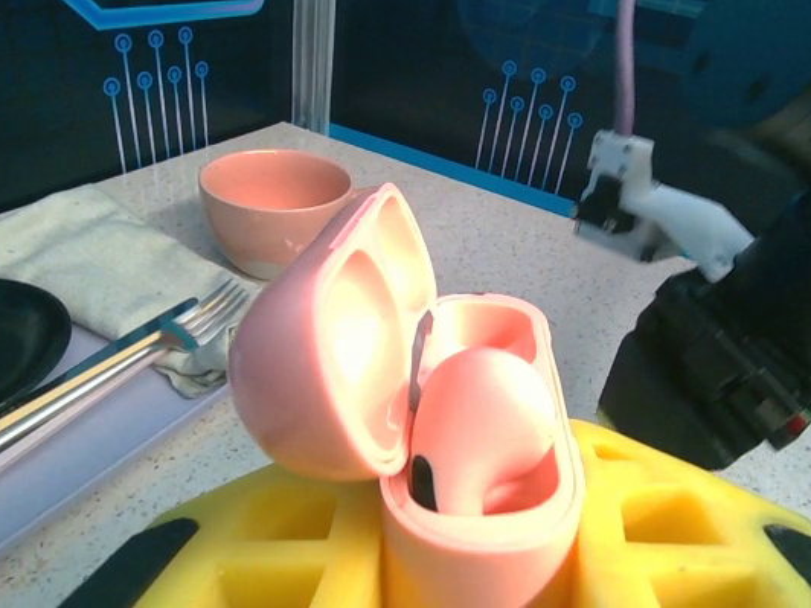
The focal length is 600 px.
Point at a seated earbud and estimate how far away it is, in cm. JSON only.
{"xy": [485, 416], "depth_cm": 5.9}
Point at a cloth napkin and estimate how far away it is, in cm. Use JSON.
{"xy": [75, 243], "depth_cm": 42.8}
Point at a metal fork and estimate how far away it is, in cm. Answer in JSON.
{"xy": [203, 322], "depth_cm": 38.4}
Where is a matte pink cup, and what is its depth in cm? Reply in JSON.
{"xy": [272, 197], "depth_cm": 51.4}
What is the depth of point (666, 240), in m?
0.252
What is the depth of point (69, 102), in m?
0.532
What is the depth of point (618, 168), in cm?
24.7
